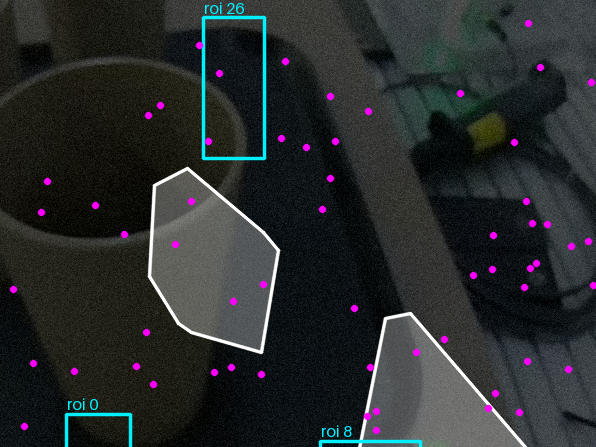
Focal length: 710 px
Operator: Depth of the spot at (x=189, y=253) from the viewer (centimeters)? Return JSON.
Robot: {"estimate_cm": 20.2}
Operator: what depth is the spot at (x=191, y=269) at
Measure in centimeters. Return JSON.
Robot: {"estimate_cm": 20.8}
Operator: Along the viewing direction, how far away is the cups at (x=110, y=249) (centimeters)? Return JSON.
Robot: {"estimate_cm": 18.5}
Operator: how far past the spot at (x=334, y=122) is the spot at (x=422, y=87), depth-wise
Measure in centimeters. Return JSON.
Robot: {"estimate_cm": 30.2}
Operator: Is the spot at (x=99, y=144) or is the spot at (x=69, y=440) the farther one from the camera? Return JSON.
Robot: {"estimate": "spot at (x=69, y=440)"}
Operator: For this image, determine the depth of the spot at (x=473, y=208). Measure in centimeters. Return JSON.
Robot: {"estimate_cm": 62.1}
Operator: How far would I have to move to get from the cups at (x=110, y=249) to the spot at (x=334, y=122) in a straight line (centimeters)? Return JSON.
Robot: {"estimate_cm": 28.2}
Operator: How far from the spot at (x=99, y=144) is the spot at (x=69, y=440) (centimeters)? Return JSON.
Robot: {"estimate_cm": 14.3}
